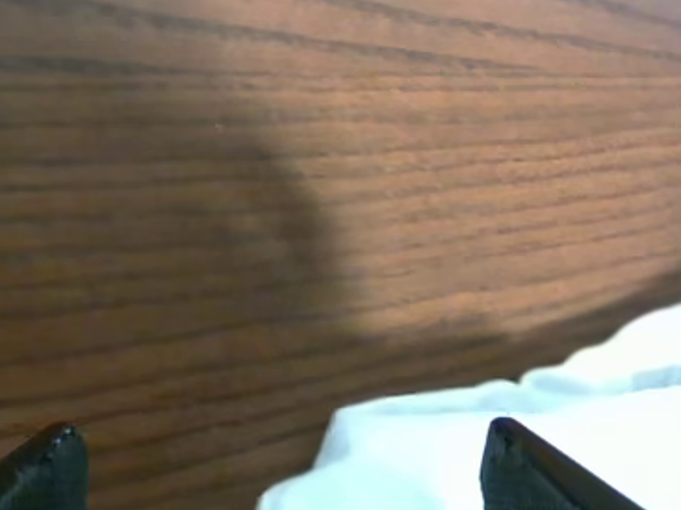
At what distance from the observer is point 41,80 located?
108mm

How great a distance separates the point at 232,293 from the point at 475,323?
6.5 cm

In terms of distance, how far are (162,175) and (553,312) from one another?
0.111 meters

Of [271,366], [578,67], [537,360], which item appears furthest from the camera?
[578,67]

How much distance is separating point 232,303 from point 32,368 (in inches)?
1.58

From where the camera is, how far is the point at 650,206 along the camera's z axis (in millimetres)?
197

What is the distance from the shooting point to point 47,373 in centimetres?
10.4

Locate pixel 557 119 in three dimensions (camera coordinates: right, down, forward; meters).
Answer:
(0.062, -0.039, 0.180)

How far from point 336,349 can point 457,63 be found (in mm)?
83

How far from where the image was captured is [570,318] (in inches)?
6.83

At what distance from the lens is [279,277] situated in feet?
0.426

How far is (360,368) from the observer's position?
0.138 metres

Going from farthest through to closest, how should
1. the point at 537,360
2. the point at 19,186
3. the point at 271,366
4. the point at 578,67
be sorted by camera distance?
the point at 578,67, the point at 537,360, the point at 271,366, the point at 19,186

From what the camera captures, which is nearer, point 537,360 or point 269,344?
point 269,344

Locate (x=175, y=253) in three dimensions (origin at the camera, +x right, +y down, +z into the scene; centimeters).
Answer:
(-3.3, 0.0, 11.9)

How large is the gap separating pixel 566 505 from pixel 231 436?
2.71 inches

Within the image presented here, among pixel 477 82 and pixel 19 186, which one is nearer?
pixel 19 186

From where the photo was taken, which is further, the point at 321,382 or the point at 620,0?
the point at 620,0

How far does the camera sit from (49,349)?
4.13 inches

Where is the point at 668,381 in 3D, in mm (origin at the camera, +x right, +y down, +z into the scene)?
(93, 36, 183)

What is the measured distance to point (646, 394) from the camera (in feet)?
0.568

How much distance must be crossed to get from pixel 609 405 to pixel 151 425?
0.117 meters

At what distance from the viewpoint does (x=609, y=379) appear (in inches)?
6.78
